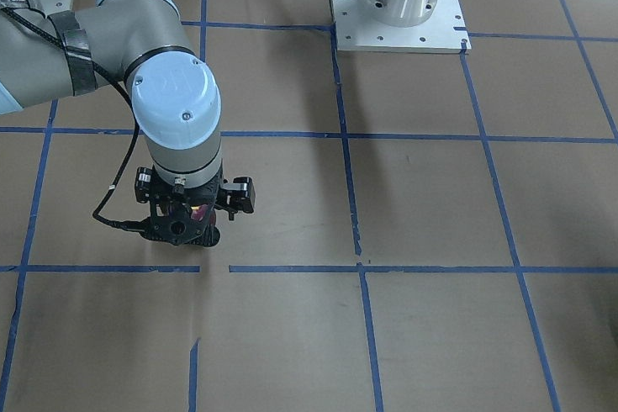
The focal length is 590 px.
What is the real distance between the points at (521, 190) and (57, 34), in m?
0.755
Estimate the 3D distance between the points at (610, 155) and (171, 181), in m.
0.788
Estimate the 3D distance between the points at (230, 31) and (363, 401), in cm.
67.6
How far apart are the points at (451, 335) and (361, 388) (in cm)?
15.3
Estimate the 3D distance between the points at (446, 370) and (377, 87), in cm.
48.9
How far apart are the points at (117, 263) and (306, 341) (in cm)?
29.2
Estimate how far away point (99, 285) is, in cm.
83.3
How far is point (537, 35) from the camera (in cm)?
111.5
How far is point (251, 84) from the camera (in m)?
1.033
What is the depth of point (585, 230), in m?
0.915
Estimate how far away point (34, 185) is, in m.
0.909
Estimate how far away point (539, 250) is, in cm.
89.8
